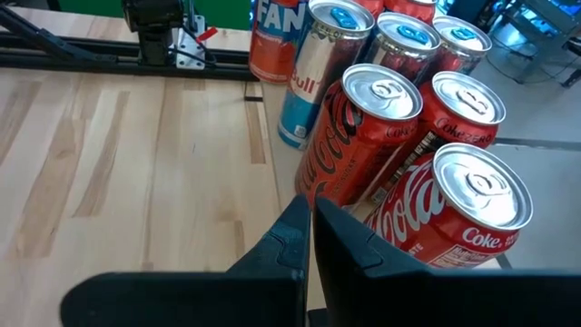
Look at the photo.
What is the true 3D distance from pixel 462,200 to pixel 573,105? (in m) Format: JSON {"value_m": 3.492}
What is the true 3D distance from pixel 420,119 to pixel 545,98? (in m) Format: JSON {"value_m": 3.258}
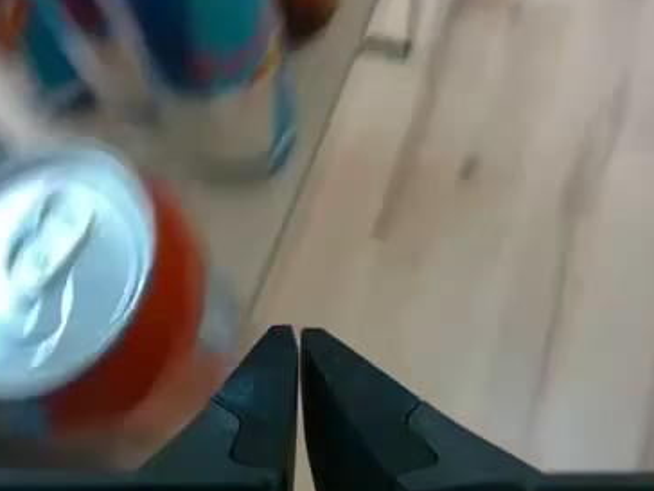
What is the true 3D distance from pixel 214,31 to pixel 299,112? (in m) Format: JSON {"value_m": 0.098}
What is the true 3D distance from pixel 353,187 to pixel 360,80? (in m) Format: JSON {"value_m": 0.092}
